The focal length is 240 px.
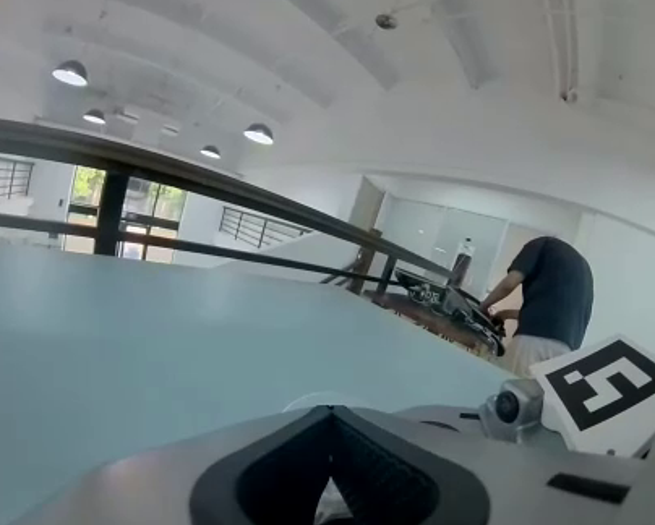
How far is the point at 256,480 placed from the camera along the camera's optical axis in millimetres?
55

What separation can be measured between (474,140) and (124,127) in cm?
683.4

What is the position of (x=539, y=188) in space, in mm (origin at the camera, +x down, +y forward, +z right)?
(-867, 2191, 2337)

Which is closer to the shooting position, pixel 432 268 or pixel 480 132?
pixel 432 268

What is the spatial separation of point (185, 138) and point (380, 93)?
459.6 cm

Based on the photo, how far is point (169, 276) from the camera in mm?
511

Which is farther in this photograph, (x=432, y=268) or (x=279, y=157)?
(x=279, y=157)

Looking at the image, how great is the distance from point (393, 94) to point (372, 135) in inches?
30.79

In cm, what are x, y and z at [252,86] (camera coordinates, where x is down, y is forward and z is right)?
(-339.9, 410.3, -142.8)

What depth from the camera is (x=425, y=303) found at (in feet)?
4.588

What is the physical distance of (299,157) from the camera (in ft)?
16.093

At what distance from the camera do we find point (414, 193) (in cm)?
477.1

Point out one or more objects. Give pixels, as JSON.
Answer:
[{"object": "person", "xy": [547, 292]}]

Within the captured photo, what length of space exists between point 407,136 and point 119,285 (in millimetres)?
3899

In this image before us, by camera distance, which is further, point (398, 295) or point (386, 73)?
point (386, 73)

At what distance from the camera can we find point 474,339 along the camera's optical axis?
99.9 centimetres

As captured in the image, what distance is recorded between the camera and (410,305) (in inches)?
52.25

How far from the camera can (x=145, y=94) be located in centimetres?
395.5
